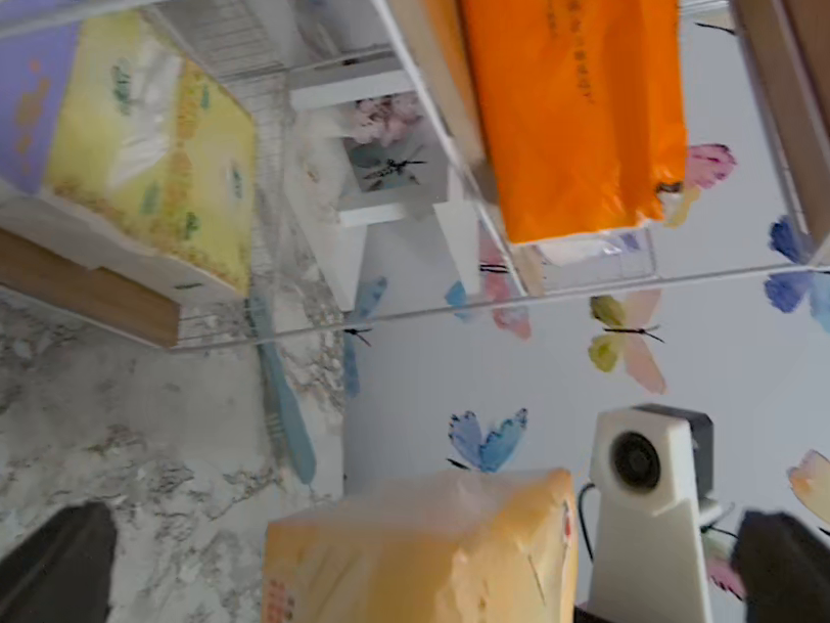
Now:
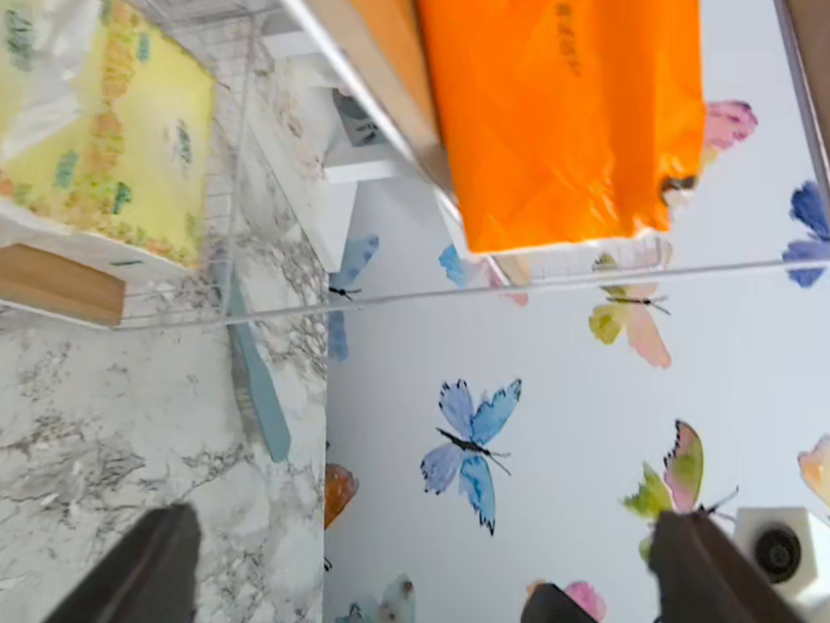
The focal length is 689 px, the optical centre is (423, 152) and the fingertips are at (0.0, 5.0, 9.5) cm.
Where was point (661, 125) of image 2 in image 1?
[655, 141]
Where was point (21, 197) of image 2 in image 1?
[119, 222]
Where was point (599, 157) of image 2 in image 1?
[608, 164]
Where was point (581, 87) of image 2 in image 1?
[594, 112]
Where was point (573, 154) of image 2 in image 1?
[590, 163]
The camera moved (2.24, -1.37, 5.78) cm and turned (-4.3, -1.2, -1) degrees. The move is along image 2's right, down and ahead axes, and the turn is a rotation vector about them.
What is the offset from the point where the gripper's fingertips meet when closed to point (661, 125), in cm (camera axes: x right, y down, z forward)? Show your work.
Match in image 1: (655, 141)
Lens distortion: small
Without the rotation = (655, 141) rotated by (4.3, 1.2, 1) degrees = (673, 93)
Parallax in y = 93 - 125 = -32 px
Pixels from centre = 93 - 152 = -59 px
Depth = (focal length × move down - pixels from centre × move ahead) / parallax = (689 × (-1.37) - (-59) × 5.78) / (-32) = (-943.93 - (-341.02)) / (-32) = -602.91 / (-32) = 18.8 cm
Right of the camera = (x - centre x) × depth / focal length = (661 - 423) × 18.8 / 689 = 6.5 cm
Down from the camera = (y - centre y) × depth / focal length = (125 - 152) × 18.8 / 689 = -0.7 cm
Offset = (right, down, depth) - fingertips = (6.5, -0.7, 18.8) - (0.0, 5.0, 9.5) = (6.5, -5.7, 9.3) cm
Is that point where the fingertips would close? no
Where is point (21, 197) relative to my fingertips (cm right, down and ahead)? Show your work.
Match in image 1: (119, 222)
Lens distortion: small
Without the rotation = (119, 222) rotated by (4.3, 1.2, 1) degrees = (137, 165)
Parallax in x = 137 - 21 = 116 px
Pixels from centre = 137 - 423 = -286 px
Depth = (focal length × move right - pixels from centre × move ahead) / parallax = (689 × 2.24 - (-286) × 5.78) / 116 = (1543.36 - (-1653.08)) / 116 = 3196.44 / 116 = 27.6 cm
Right of the camera = (x - centre x) × depth / focal length = (21 - 423) × 27.6 / 689 = -16.1 cm
Down from the camera = (y - centre y) × depth / focal length = (197 - 152) × 27.6 / 689 = 1.8 cm
Offset = (right, down, depth) - fingertips = (-16.1, 1.8, 27.6) - (0.0, 5.0, 9.5) = (-16.1, -3.2, 18.1) cm
Is that point where the fingertips would close? no
